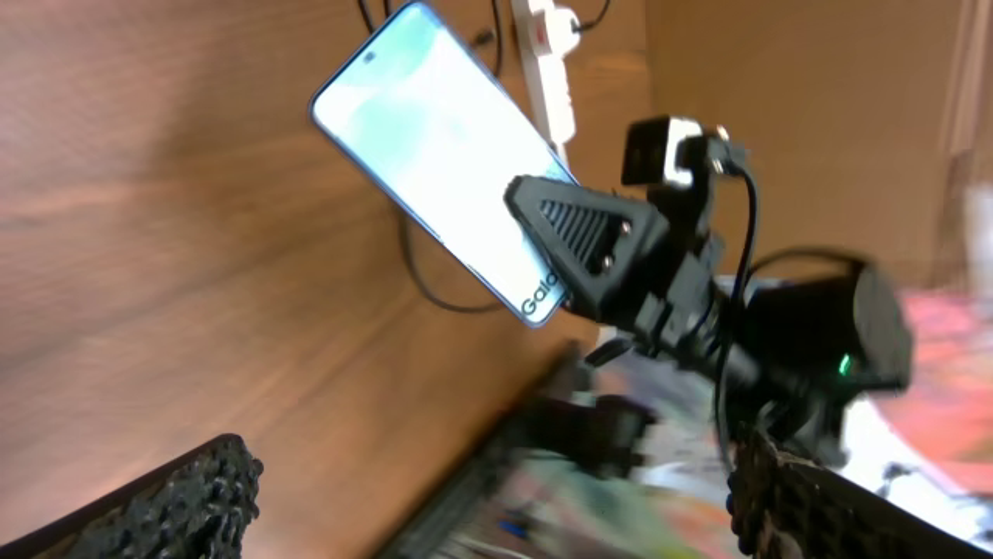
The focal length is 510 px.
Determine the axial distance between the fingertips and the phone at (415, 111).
16.6cm or so.
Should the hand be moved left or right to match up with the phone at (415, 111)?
From what I can see, left.
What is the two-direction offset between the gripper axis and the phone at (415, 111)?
It's 3.7cm left and 4.1cm up.
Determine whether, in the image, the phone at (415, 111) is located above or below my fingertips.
In the image, the phone at (415, 111) is above the fingertips.
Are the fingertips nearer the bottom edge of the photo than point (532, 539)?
No.
